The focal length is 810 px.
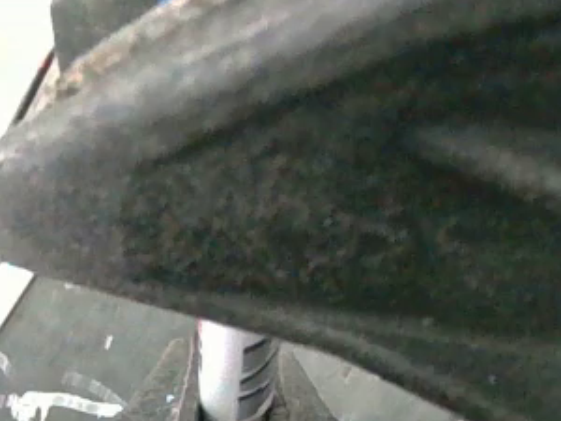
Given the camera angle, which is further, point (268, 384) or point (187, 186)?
point (268, 384)

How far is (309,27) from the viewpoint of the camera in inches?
1.66

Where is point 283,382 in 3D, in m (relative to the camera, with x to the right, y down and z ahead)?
(0.000, 0.025, 0.115)

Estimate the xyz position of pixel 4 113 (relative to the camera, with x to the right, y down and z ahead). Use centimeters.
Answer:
(-9.1, -3.2, 26.6)

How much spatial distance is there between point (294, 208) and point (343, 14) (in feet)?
0.048

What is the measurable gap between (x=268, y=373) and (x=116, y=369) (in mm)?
178

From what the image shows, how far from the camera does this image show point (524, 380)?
0.061m

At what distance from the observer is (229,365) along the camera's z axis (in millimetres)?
107

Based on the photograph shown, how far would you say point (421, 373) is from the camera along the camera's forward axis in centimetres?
6.2

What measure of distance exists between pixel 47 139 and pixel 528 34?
0.031 meters

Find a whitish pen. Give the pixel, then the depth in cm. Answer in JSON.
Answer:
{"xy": [236, 393], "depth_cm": 10.9}

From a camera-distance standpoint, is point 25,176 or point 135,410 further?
point 135,410

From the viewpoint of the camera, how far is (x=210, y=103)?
46mm

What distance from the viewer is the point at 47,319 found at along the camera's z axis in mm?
274

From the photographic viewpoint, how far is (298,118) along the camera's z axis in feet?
0.150

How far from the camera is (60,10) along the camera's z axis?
0.220ft

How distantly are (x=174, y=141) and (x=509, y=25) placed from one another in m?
0.020
